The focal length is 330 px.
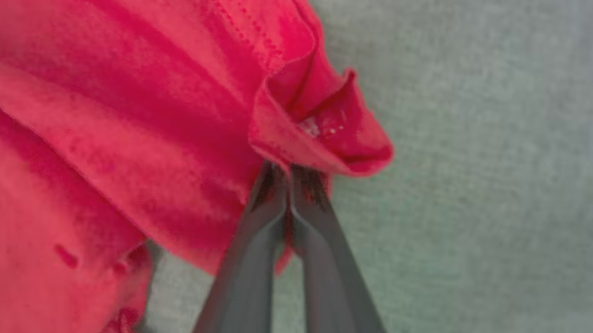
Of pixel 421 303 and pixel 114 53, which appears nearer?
pixel 114 53

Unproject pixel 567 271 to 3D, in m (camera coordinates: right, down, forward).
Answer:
(0.099, 0.038, 0.122)

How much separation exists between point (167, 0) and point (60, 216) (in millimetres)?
78

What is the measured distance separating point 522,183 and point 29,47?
17.2 centimetres

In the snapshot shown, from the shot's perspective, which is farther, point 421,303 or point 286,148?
point 421,303

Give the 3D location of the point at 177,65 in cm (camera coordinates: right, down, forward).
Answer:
(-3.8, -3.2, 10.0)

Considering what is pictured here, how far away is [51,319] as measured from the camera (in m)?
0.116

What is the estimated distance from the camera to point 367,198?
0.112 metres

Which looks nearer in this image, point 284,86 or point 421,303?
point 284,86

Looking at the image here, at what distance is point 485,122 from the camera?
10.8cm

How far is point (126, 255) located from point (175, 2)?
8.6cm

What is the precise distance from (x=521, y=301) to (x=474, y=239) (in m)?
0.033

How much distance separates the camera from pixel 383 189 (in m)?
0.112

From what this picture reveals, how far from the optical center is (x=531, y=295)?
124 millimetres

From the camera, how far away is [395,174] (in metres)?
0.111

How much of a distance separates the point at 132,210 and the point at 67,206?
2.3cm

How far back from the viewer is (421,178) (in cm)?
11.1

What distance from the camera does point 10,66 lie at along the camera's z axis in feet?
0.326

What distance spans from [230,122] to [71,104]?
0.167 ft

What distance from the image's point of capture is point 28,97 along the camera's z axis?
0.318 ft

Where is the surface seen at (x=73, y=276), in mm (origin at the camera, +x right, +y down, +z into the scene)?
(-76, 38, 111)
